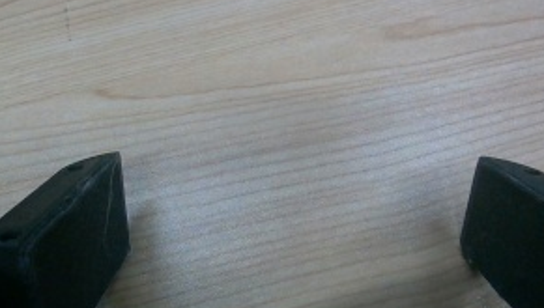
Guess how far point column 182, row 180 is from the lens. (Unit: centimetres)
10.6 cm from the camera.
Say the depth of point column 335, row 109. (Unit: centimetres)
I'd say 11.8 cm.
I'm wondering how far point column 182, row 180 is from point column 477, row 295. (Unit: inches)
Close to 3.0 in.
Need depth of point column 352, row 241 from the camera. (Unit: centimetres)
Approximately 10.0 cm.
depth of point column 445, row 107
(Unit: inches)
That's 4.7 in.
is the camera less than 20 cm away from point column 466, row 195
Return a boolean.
True
